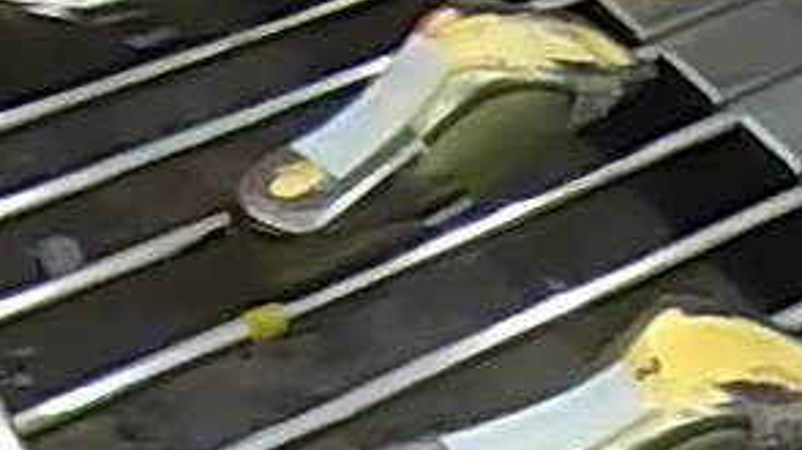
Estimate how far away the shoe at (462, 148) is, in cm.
79.1
